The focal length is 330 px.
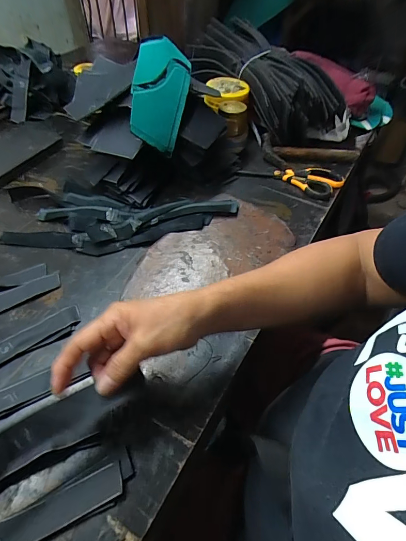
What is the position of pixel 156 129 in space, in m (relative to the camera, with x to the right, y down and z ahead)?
(-0.072, -0.217, 0.503)

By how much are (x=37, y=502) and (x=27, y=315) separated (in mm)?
211

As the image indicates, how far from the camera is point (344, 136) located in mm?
700

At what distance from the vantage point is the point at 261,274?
335 mm

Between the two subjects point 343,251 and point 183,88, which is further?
point 183,88

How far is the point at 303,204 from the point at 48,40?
4.831 feet

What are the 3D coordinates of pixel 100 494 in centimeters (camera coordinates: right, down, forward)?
(-9.0, 19.6, 28.5)

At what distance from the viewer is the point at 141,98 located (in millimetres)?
489

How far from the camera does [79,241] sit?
492mm

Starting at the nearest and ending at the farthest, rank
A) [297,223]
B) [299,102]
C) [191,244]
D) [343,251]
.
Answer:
[343,251] → [191,244] → [297,223] → [299,102]

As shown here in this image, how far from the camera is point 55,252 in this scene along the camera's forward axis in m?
0.488

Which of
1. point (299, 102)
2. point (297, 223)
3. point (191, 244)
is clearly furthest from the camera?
point (299, 102)

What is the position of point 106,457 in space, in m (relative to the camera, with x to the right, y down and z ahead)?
(-0.091, 0.176, 0.307)

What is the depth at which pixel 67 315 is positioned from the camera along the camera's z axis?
1.345ft

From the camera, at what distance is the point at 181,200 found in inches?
22.21

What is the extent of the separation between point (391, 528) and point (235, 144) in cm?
60.7

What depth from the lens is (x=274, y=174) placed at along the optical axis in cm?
62.1

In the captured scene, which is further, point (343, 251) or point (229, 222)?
point (229, 222)

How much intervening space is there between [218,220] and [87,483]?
36.8 cm

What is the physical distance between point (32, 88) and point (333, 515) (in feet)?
3.075

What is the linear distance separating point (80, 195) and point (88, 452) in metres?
0.421

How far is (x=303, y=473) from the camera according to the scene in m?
0.250
